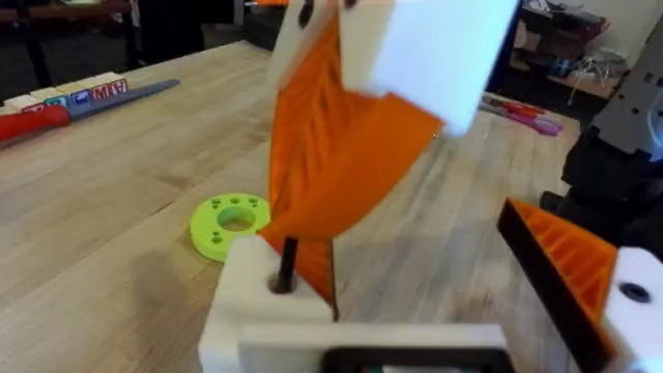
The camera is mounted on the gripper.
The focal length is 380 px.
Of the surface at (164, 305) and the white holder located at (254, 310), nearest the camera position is the white holder located at (254, 310).
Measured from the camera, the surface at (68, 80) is 2.31 meters away.
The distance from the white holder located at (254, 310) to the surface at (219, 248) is 0.25 meters.
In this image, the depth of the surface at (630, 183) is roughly 0.36 meters.
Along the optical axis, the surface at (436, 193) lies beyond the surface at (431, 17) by 0.42 meters.
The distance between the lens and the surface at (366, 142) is 0.10 meters.
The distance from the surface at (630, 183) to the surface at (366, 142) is 0.38 meters.
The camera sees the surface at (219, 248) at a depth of 0.35 meters.
